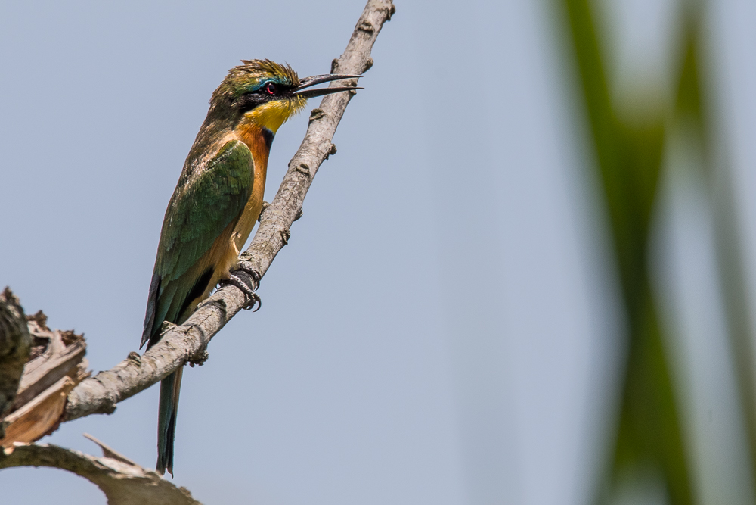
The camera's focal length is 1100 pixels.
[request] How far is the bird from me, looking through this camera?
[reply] 40.5 cm
